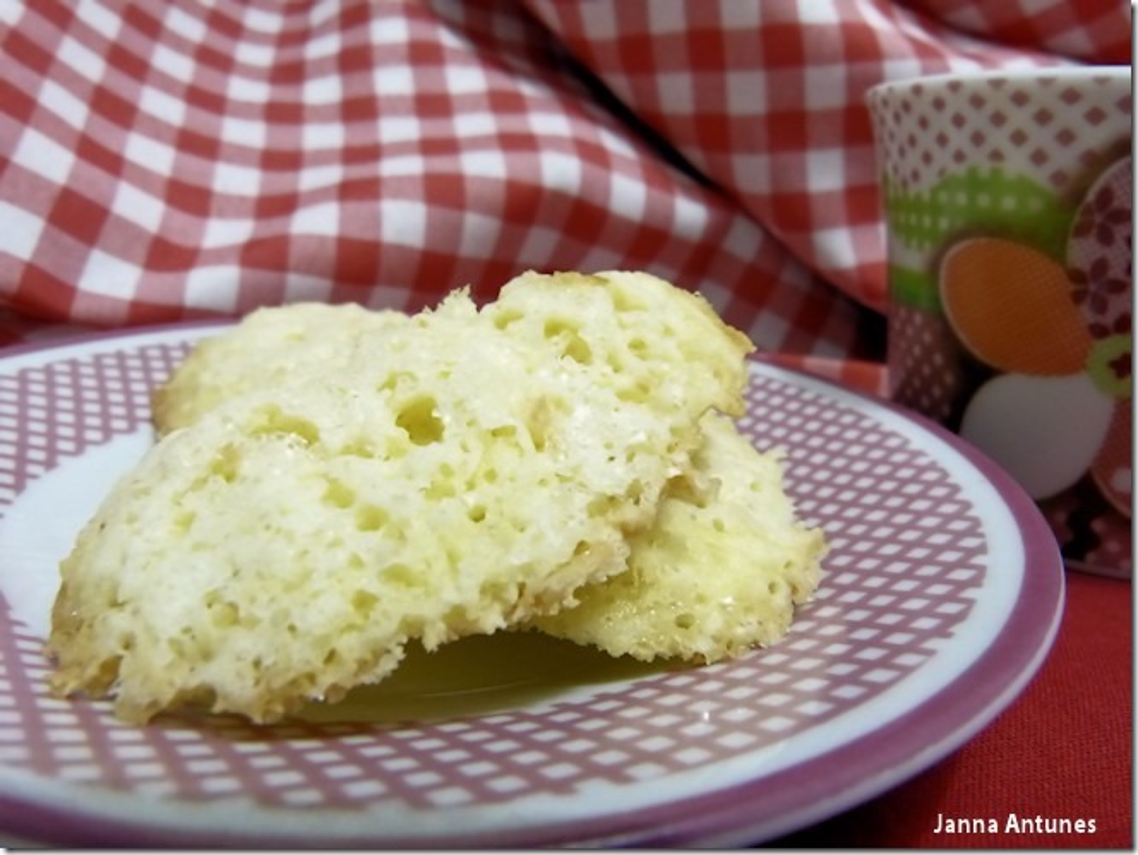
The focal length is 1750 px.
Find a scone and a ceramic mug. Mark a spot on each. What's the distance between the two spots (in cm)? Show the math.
Scone: pixel (383, 509), depth ≈ 23.2 cm
Ceramic mug: pixel (1018, 280), depth ≈ 30.9 cm
Offset across the image ≈ 11.0 cm
Depth offset = 30.9 − 23.2 = 7.7 cm
Total distance = √(offset across the image² + depth offset²) = √(11.0² + 7.7²) = 13.4 cm
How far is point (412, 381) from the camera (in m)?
0.247
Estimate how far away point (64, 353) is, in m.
0.331
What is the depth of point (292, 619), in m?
0.225
